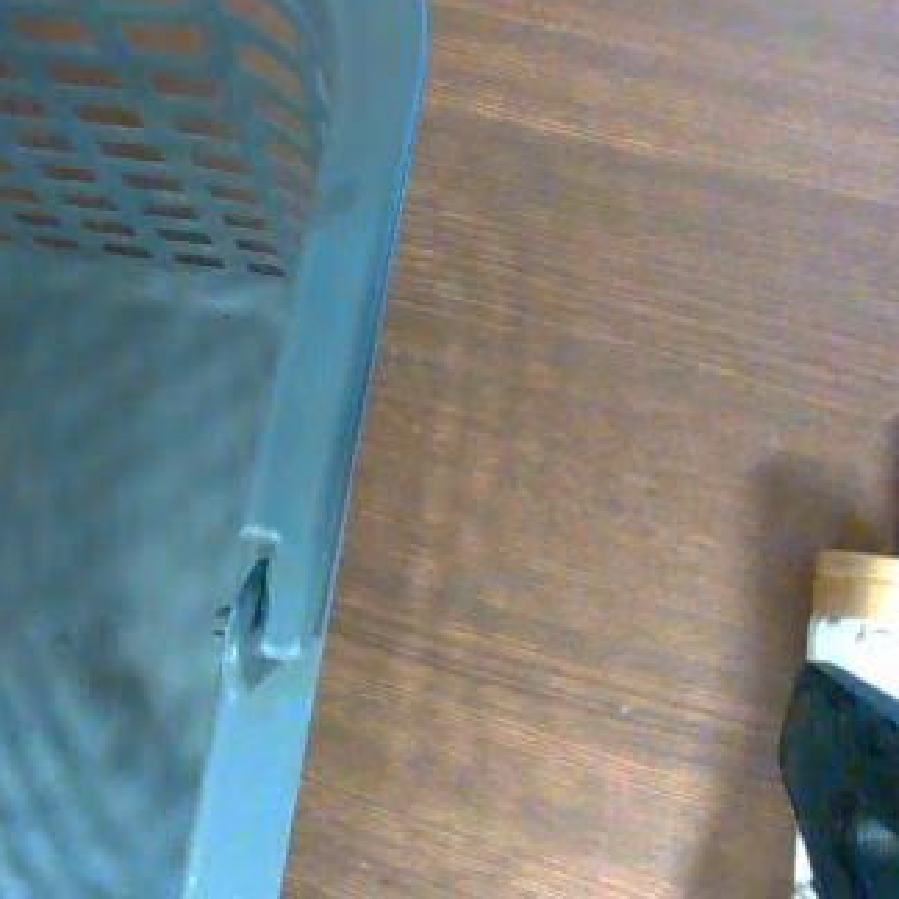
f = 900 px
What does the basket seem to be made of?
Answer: Molded plastic
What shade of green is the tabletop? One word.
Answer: Brown
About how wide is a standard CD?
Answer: About 12 cm
fingertips—the grey basket at [320, 317] distance, in m?
Answer: 0.072 m
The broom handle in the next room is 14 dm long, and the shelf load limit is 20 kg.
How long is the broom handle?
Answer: The broom handle is 14 dm long.
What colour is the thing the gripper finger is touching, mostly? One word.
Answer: White
